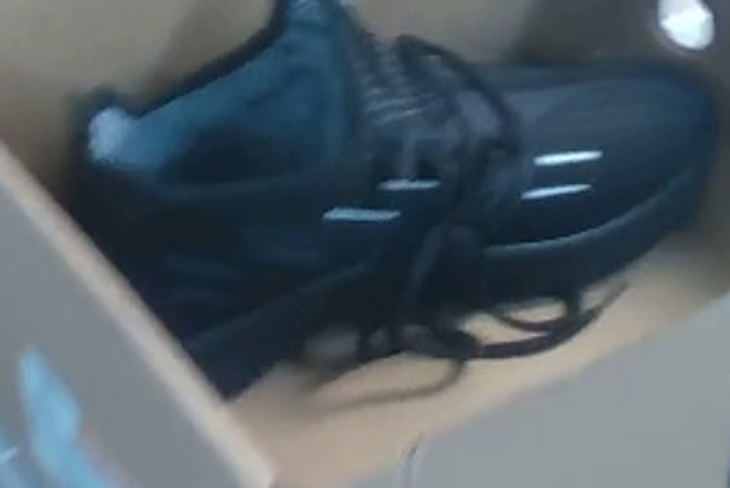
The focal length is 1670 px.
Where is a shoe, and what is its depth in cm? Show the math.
Location: (387, 191)
Edges: (83, 116), (604, 279)
Size in pixels = √((604 - 83)² + (279 - 116)²) = 546 px
Real size ≈ 18.8 cm
Depth = focal length × real size / size in pixels = 1670 × 18.8 / 546 = 57.5 cm
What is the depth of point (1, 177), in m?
0.452
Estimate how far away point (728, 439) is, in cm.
48.0
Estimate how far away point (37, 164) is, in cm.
56.4
